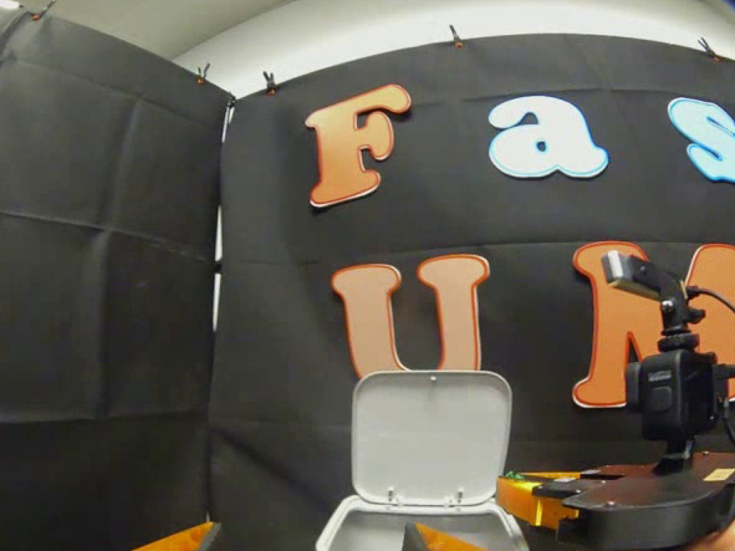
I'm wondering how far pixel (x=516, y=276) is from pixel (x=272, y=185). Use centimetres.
69.4

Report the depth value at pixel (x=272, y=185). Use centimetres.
106.9

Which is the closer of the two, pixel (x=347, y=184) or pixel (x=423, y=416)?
pixel (x=423, y=416)

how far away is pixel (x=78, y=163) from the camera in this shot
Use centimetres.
65.0

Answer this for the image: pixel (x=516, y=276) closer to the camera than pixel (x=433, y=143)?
Yes

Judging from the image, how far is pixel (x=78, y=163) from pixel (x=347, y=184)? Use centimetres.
63.6

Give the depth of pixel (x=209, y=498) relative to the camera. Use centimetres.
80.2

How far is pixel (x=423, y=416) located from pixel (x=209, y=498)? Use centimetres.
69.8

